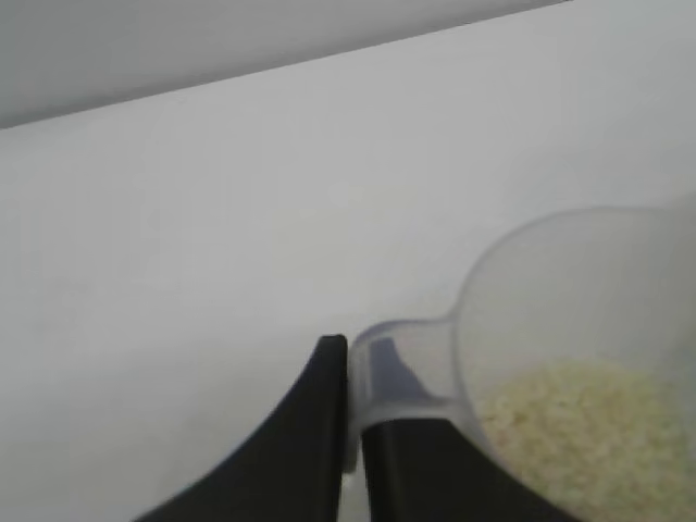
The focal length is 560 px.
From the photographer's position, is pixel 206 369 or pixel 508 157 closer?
pixel 206 369

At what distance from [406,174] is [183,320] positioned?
0.402 ft

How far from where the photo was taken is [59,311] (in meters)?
0.223

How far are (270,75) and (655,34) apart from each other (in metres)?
0.240

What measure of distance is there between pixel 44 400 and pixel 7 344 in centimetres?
3.4

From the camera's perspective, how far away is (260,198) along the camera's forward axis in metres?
0.265

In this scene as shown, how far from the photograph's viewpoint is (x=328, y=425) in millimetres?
84

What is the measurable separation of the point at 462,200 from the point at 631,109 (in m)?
0.115

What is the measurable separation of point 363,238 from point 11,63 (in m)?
0.224

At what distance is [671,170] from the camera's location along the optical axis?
25.6 centimetres

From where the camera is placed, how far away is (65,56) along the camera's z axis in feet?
1.030

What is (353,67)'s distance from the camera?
351 mm

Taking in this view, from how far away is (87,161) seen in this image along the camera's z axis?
0.298 m

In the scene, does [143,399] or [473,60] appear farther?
[473,60]

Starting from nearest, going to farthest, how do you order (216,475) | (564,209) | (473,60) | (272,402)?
(216,475) → (272,402) → (564,209) → (473,60)

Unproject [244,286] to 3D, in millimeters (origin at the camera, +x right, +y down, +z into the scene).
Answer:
(-44, 16, 225)

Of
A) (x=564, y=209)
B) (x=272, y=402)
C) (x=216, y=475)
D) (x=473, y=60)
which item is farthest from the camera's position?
(x=473, y=60)

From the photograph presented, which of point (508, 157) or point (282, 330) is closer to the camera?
point (282, 330)

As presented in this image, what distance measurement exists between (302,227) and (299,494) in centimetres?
18.6

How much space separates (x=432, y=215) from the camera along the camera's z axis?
0.247 metres

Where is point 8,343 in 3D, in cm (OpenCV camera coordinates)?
(-13.1, 3.6, 21.3)

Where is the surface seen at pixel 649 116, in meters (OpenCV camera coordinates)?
(0.150, -0.066, 0.288)

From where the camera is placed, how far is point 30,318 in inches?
8.73
